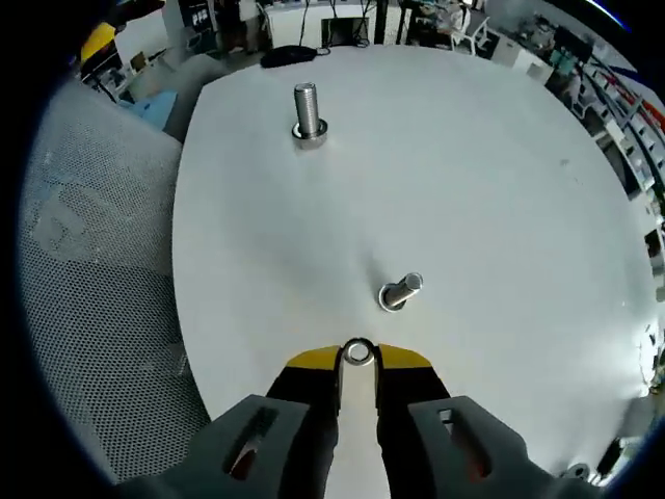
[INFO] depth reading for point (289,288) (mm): 154
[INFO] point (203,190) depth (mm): 187
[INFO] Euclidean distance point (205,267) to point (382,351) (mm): 155
